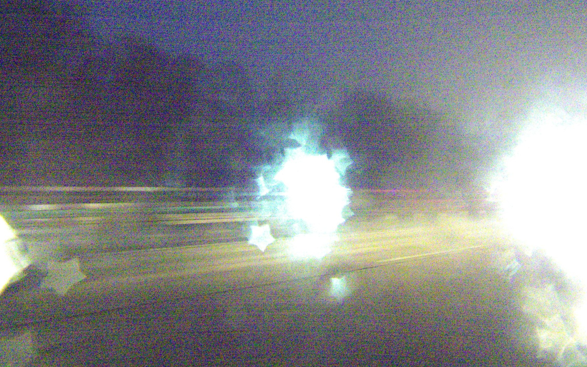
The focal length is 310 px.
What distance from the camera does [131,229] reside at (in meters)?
8.99

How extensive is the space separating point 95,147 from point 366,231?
34.9 m

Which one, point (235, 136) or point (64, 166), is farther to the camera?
point (235, 136)

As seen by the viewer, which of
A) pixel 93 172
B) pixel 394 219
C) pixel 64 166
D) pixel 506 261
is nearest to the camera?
pixel 506 261

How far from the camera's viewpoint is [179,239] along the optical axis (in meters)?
8.80

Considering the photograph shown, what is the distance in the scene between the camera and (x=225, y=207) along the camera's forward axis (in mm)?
10079

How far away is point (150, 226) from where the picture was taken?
8.93 meters

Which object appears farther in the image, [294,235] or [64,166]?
[64,166]

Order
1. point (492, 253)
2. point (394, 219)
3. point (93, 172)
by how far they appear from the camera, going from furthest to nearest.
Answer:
1. point (93, 172)
2. point (394, 219)
3. point (492, 253)

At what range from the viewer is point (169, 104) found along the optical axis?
1180mm

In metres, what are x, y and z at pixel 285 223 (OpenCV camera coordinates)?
(-0.29, 1.41, 11.42)

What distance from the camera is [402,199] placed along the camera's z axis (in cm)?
1478

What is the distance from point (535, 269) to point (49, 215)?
12.3 meters

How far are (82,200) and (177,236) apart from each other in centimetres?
257

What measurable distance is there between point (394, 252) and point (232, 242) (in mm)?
4090

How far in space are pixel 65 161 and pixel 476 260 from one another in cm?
3269

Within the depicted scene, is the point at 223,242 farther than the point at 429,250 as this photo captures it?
Yes

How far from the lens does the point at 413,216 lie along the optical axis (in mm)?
15388

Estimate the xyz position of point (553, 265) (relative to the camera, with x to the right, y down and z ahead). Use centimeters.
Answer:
(513, 156, 622)

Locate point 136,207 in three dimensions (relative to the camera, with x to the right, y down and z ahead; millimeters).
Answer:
(-4455, 645, 8880)

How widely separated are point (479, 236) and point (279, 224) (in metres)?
6.45

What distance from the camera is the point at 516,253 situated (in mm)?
7294

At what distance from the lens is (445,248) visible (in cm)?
772
